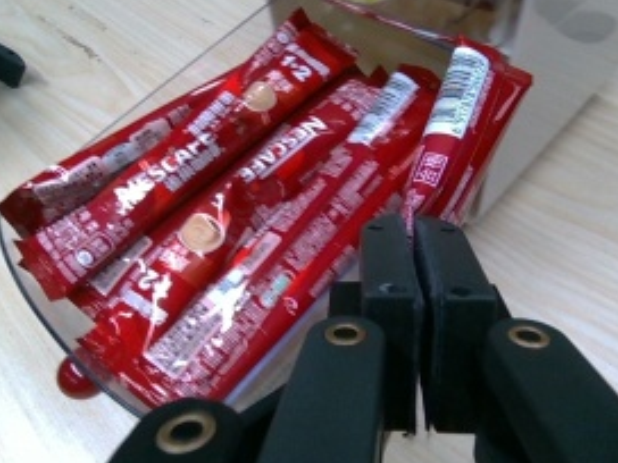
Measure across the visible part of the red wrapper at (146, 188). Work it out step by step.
True size ≈ 14.6 cm
Opposite edges: (35, 276), (332, 41)
Apparent size = √((332 - 35)² + (276 - 41)²) = 379 px
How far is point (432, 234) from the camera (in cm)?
9.4
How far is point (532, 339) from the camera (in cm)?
6.9
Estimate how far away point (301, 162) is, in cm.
18.7
